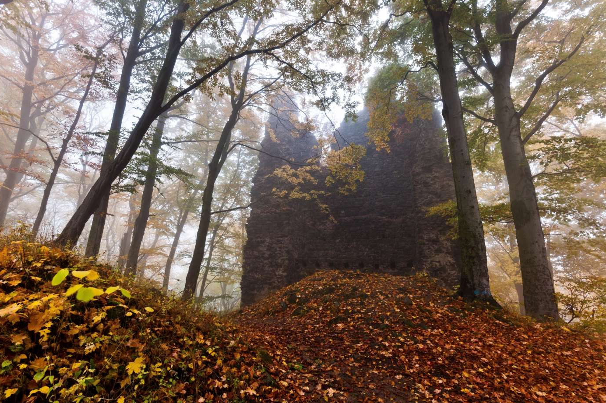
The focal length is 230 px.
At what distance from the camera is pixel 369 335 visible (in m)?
4.57

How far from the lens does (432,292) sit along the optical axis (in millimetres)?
6444

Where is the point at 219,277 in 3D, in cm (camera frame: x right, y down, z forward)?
(-672, 603, 1875)

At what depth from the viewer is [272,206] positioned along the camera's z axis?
1254 cm

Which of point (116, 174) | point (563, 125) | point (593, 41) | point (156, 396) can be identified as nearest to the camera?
point (156, 396)

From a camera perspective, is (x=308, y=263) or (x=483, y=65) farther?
(x=308, y=263)

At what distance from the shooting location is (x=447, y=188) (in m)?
10.2

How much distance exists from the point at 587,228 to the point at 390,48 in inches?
336

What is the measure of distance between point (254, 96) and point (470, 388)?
397 inches

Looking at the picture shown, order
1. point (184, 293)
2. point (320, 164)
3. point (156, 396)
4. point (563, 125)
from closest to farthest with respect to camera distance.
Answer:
point (156, 396) < point (184, 293) < point (320, 164) < point (563, 125)

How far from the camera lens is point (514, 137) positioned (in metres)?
6.60

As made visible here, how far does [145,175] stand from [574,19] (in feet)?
49.7

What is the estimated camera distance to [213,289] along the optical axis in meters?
29.8

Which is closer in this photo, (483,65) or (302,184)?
(483,65)

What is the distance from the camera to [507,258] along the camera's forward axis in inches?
601

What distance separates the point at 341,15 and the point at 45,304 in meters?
7.80

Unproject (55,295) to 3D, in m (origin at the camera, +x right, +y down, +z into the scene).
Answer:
(-1.98, 0.75, 1.85)

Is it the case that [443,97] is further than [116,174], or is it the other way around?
[443,97]

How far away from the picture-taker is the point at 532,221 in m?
5.94

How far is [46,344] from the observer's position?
162 centimetres

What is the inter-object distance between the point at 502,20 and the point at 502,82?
73.6 inches

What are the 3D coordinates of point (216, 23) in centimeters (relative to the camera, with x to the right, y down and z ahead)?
(-213, -434, 561)

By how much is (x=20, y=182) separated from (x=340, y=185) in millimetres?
23470
